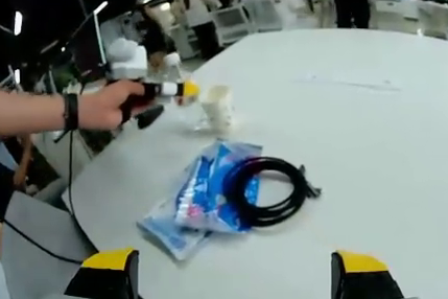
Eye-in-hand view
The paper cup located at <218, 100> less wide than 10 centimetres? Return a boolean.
True
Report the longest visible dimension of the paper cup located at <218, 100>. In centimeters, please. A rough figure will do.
10 centimetres
